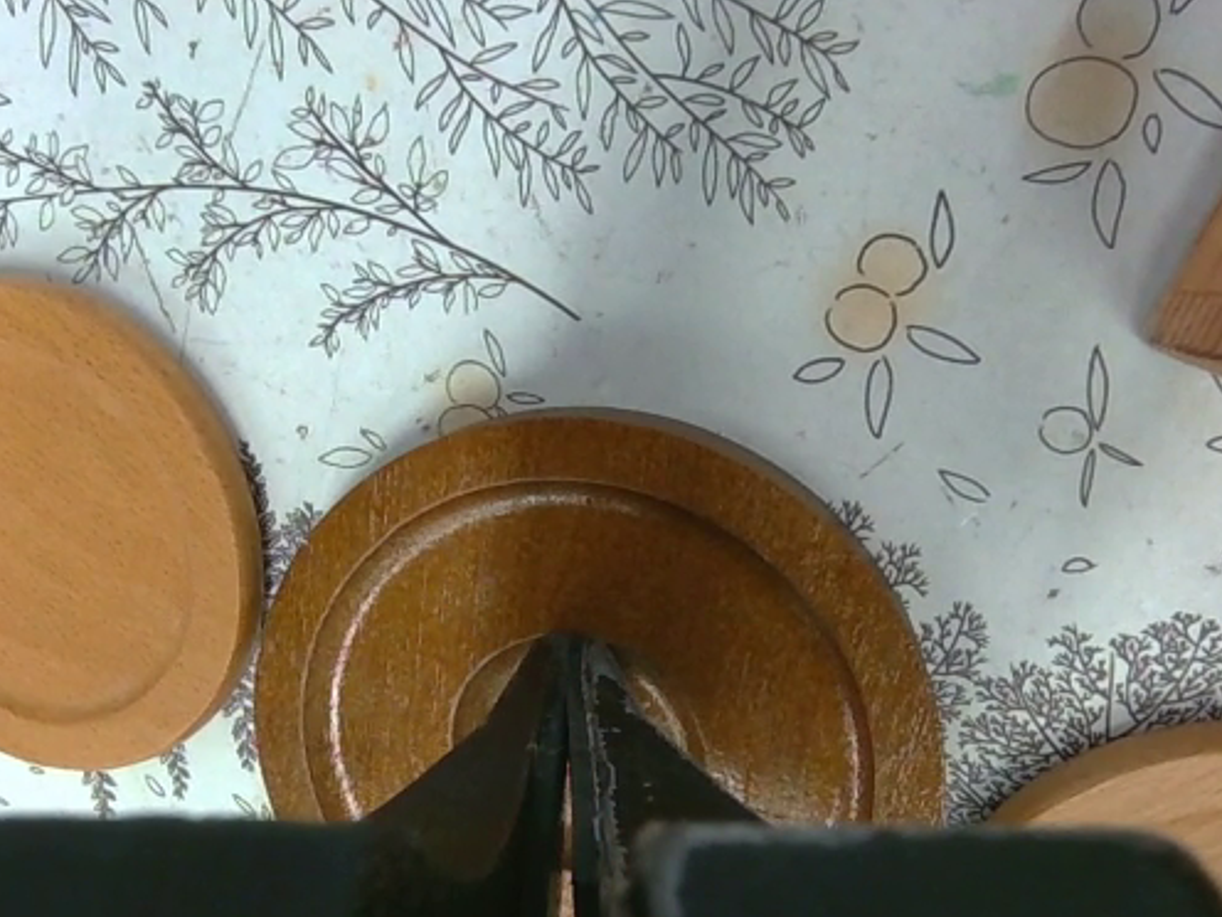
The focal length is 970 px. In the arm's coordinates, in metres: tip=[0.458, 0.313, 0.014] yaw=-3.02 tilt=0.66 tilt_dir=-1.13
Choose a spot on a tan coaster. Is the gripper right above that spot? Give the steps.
Tan coaster: pixel (38, 506)
Spot straight below the gripper: (581, 641)
Offset right in the image ≈ -0.097 m
Offset up in the image ≈ 0.018 m
Image right, in the arm's axes = (cos(yaw), sin(yaw)) = (cos(-3.02), sin(-3.02)) = (-0.993, -0.121)
Image up, in the arm's axes = (-sin(yaw), cos(yaw)) = (0.121, -0.993)
Move = offset right × image right + offset up × image up = -0.097 × (-0.993, -0.121) + 0.018 × (0.121, -0.993) = (0.098, -0.006) m
Goal = tip + move = (0.458, 0.313) + (0.098, -0.006) = (0.556, 0.307) m
Distance to move = √(0.098² + (-0.006)²) = 0.098 m
Lined up (within 0.02 m)? 0.098 ≥ 0.02, so no
